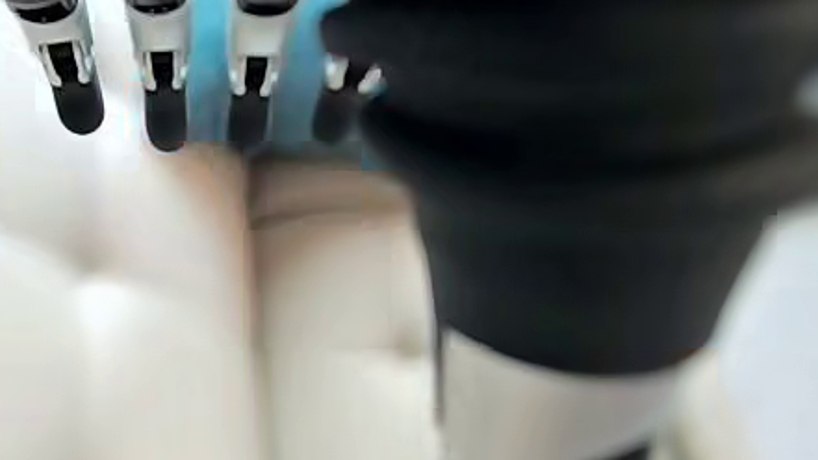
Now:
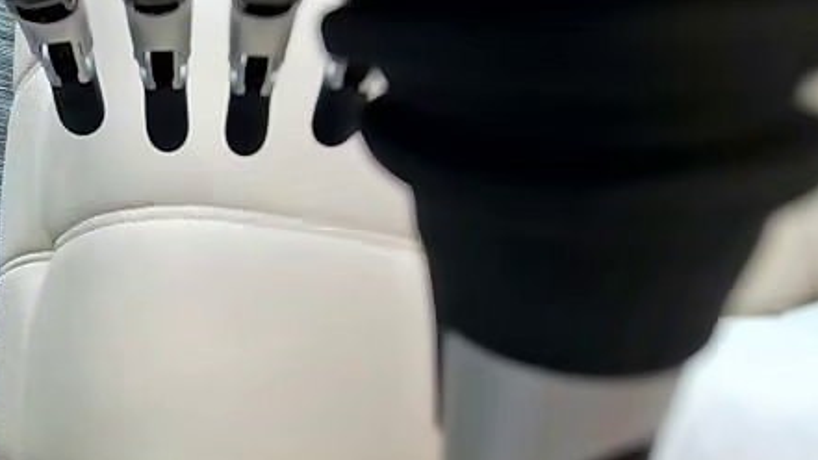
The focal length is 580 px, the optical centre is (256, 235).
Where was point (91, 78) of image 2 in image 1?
on the gripper
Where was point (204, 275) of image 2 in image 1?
out of view
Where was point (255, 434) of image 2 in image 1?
out of view
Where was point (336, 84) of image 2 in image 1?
on the gripper
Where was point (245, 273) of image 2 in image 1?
out of view
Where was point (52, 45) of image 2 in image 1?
on the gripper
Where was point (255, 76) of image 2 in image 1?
on the gripper
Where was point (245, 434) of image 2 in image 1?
out of view
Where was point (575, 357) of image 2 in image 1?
on the gripper
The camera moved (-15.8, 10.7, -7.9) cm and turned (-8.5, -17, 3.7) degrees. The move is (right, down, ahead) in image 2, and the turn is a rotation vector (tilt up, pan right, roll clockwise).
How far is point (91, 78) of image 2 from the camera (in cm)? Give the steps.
Same point in image 1: it moves with the camera, so can't triangulate
Depth by eye ≈ 17.1 cm
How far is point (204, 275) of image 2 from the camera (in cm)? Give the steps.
Same point in image 1: out of view, so can't triangulate
Depth by eye ≈ 32.3 cm
